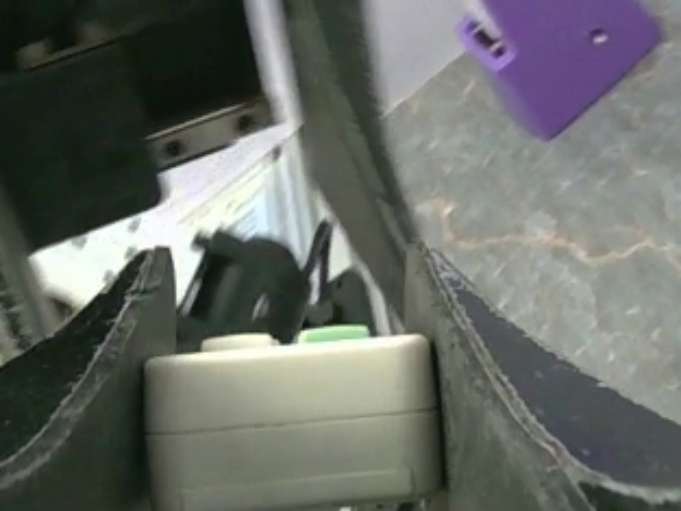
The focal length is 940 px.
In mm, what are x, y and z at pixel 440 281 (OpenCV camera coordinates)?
(13, 3, 124)

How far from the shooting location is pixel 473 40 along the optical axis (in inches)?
24.93

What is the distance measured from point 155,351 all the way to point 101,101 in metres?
0.110

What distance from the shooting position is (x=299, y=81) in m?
0.215

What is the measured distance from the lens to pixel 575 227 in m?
0.578

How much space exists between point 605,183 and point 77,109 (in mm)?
430

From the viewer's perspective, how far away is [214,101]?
0.239 meters

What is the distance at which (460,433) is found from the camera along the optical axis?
3.67 inches

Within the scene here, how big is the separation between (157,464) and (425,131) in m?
0.637

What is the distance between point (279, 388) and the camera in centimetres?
11.1

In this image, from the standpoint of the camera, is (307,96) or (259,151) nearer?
(307,96)

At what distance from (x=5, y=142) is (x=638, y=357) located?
0.379 meters

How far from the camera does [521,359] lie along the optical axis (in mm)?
98

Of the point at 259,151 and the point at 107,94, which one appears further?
the point at 259,151

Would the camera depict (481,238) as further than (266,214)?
No

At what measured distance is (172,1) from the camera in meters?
0.205

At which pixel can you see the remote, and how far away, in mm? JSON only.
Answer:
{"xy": [294, 425], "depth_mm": 110}

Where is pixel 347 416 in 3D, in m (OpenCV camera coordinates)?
(0.001, 0.018, 0.110)
